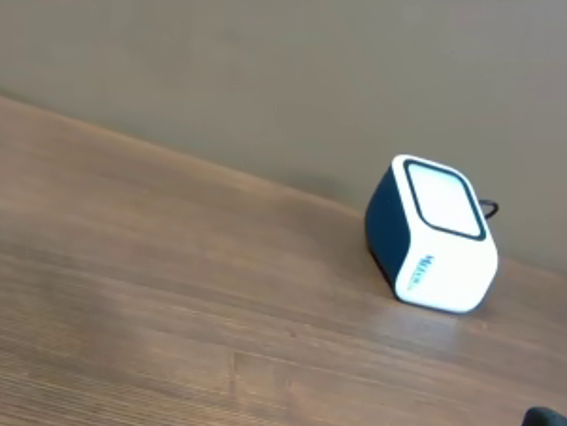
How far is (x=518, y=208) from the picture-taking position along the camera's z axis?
0.721 meters

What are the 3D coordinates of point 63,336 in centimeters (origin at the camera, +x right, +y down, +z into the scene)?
(-12.7, 7.1, 33.8)

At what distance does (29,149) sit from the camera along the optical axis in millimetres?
504

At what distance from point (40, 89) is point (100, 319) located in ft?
1.062

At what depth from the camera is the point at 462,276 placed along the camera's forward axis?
21.03 inches

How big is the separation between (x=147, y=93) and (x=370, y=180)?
25.6cm

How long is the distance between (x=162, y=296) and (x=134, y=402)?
9.9 cm

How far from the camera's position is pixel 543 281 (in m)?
0.706

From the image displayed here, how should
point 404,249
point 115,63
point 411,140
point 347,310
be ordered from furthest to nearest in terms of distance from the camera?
point 411,140 → point 115,63 → point 404,249 → point 347,310

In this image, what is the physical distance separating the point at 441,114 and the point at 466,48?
69mm

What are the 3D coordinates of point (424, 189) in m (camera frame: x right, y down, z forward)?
(0.123, -0.021, 0.560)

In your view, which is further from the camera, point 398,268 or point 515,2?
point 515,2

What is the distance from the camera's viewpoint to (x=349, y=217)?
64.6 cm

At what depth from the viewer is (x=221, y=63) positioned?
0.602 metres

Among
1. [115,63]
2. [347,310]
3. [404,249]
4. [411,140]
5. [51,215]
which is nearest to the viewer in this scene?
[51,215]

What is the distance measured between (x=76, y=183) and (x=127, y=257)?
10.1 cm

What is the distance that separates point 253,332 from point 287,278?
8.8cm

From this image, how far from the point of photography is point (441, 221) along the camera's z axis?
540 millimetres

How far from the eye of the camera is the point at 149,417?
316 millimetres

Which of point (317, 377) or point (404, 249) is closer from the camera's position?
point (317, 377)

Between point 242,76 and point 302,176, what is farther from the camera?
point 302,176

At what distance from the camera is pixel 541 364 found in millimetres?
539

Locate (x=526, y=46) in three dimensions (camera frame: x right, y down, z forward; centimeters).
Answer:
(23.6, -16.3, 63.2)
